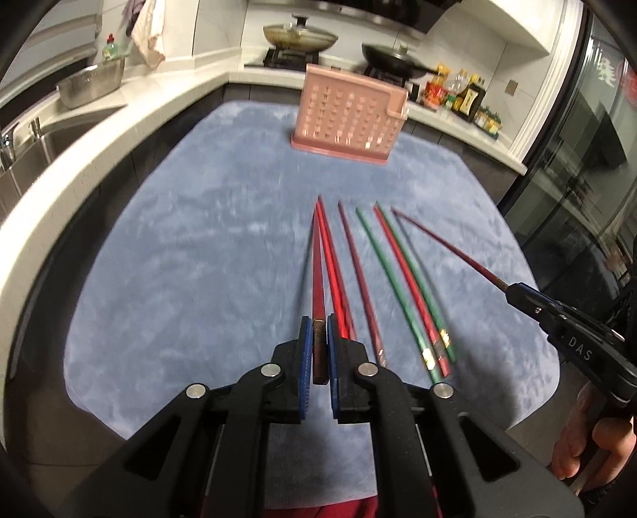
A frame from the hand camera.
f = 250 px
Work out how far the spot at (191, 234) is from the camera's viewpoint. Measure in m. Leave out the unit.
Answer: 0.243
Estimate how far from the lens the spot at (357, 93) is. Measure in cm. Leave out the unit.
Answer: 31.4
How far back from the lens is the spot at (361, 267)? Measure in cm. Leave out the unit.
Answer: 26.6
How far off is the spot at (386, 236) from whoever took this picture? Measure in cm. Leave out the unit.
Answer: 30.5
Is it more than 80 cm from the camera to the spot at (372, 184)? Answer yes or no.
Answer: no
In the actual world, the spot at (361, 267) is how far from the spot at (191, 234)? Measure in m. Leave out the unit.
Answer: 0.192
